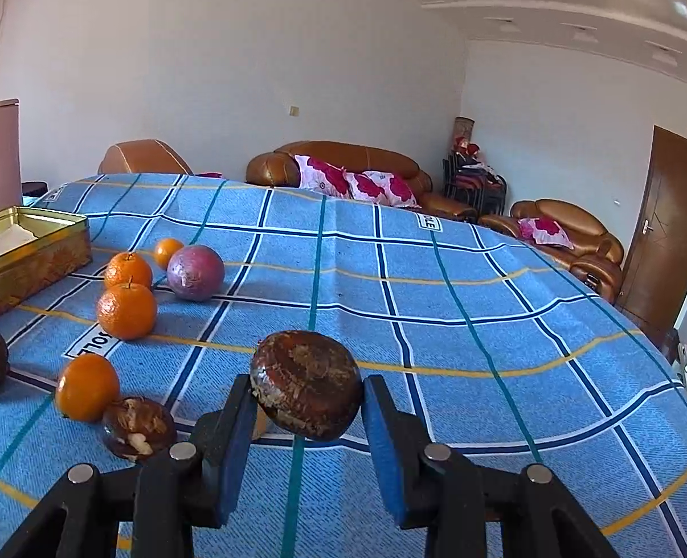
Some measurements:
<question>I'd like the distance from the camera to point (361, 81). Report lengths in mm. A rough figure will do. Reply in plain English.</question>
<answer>Around 3078 millimetres.</answer>
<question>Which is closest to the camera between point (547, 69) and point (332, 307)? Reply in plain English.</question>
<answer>Point (332, 307) is nearer.</answer>
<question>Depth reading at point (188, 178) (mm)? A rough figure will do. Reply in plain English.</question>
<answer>493 millimetres.</answer>
